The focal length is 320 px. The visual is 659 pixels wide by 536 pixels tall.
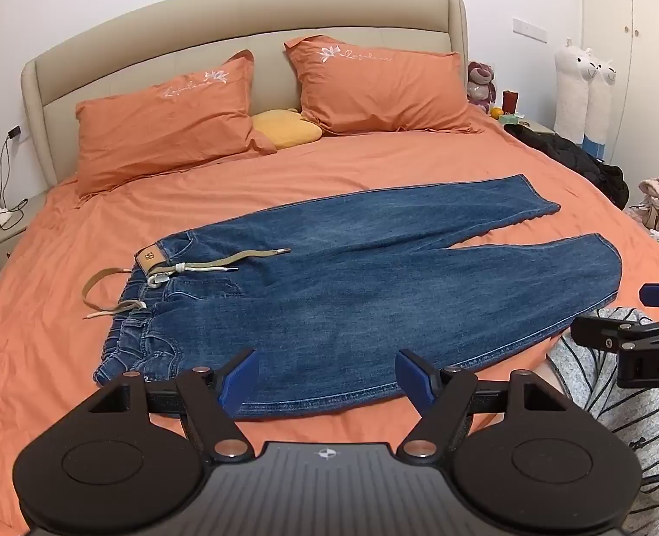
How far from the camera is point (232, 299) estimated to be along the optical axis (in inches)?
16.31

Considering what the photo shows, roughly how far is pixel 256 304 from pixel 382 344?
0.174 metres

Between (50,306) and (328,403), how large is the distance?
521mm

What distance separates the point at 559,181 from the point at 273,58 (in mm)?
1042

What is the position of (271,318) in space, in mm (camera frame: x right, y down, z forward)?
(-76, 66, 410)

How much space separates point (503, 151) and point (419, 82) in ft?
1.208

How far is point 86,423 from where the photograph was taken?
0.055 m

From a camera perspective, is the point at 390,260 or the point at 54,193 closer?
the point at 390,260

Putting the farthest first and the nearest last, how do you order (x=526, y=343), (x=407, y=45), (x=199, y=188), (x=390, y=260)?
(x=407, y=45) → (x=199, y=188) → (x=390, y=260) → (x=526, y=343)

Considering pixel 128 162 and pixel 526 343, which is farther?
pixel 128 162

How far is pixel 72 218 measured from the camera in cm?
68.9

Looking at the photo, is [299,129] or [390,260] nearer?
[390,260]

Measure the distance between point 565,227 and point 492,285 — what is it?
0.342 m

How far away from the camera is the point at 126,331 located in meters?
0.373

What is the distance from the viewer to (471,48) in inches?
45.57

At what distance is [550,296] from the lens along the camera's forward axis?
43.8 centimetres

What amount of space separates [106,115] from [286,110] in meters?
0.633

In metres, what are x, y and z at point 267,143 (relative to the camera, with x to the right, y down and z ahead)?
(-0.178, -0.364, 0.868)

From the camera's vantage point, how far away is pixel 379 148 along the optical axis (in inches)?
33.83

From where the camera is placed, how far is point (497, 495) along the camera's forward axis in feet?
0.137

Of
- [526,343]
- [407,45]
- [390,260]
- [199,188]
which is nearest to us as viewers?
[526,343]

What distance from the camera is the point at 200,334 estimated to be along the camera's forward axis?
1.280ft

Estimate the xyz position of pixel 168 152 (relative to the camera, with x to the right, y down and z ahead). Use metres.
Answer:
(-0.472, -0.347, 0.811)
